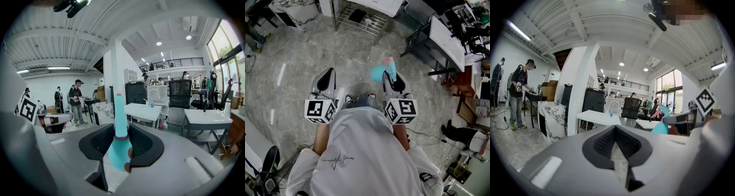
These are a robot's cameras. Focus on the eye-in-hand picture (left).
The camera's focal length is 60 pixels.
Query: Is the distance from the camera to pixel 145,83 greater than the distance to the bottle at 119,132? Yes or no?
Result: yes
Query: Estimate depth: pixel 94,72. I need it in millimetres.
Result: about 3807 mm
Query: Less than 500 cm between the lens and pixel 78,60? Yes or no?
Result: yes
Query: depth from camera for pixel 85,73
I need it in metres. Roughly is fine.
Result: about 3.75 m
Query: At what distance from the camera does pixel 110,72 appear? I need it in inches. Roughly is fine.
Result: about 89 in
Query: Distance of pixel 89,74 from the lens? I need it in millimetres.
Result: about 3875 mm
